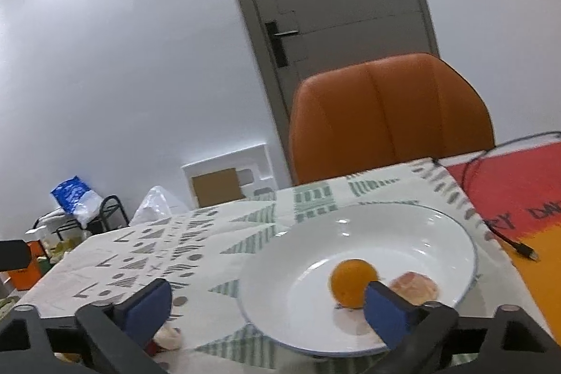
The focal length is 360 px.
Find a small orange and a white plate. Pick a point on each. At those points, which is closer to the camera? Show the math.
Small orange: pixel (352, 275), depth ≈ 27.7 cm
White plate: pixel (286, 298), depth ≈ 32.2 cm
Depths: 27.7 < 32.2
Answer: small orange
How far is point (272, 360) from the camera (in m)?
0.26
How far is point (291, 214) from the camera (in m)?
0.49
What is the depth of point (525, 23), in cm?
74.1
